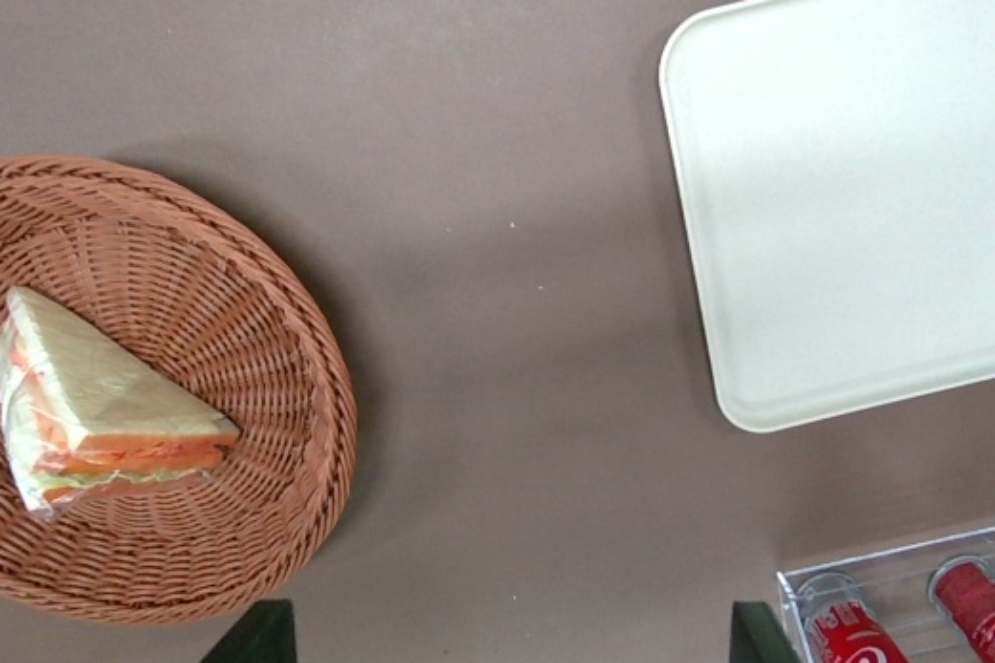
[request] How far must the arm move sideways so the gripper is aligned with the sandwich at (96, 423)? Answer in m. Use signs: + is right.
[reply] -0.225
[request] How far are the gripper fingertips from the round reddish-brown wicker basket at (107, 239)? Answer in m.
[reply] 0.399
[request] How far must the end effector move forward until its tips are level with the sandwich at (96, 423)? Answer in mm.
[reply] 207
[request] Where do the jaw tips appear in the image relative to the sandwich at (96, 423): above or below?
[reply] below
